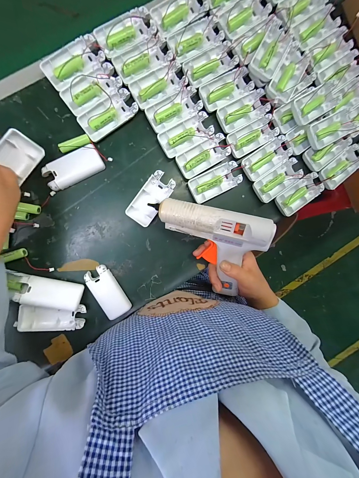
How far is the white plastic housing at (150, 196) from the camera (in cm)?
34.0
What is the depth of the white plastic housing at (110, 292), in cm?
34.2
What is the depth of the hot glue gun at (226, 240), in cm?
33.4
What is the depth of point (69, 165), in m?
0.311
